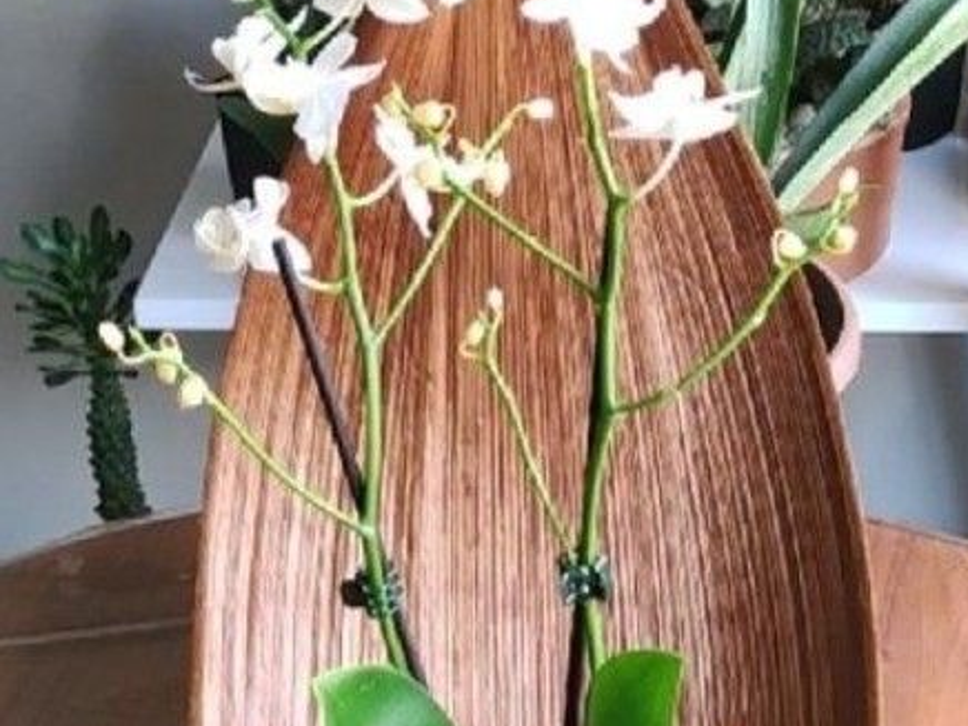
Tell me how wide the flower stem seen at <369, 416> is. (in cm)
0.4 cm
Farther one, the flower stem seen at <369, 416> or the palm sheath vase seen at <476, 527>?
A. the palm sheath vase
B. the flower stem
A
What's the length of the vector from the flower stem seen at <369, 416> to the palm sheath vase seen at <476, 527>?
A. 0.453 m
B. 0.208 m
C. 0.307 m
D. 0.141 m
B
